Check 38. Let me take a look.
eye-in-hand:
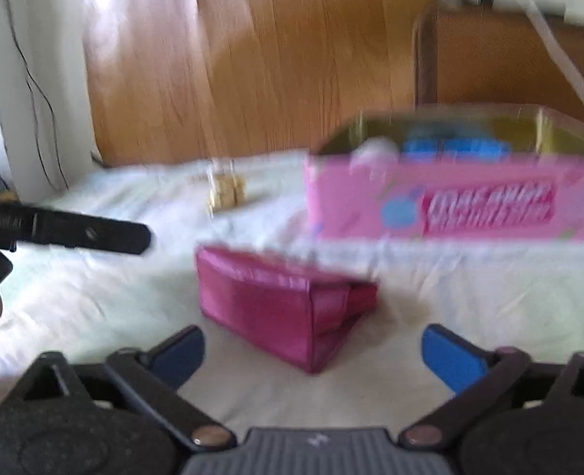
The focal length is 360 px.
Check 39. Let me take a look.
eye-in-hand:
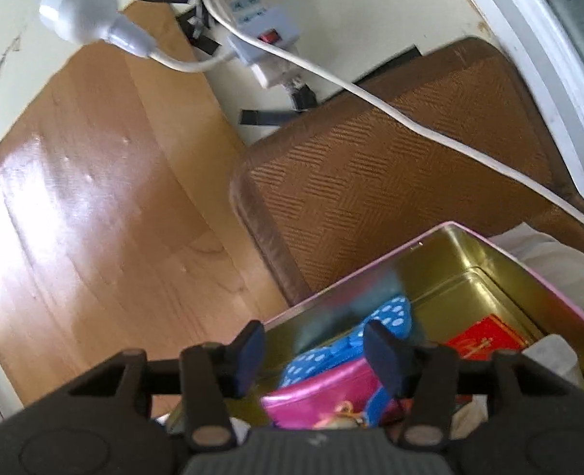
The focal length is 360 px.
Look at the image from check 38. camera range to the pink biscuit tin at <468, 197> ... 10 inches
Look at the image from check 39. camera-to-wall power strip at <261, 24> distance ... 13 inches
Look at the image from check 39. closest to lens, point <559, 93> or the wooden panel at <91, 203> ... point <559, 93>
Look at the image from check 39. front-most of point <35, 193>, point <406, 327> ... point <406, 327>
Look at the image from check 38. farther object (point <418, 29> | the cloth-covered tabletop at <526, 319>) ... point <418, 29>
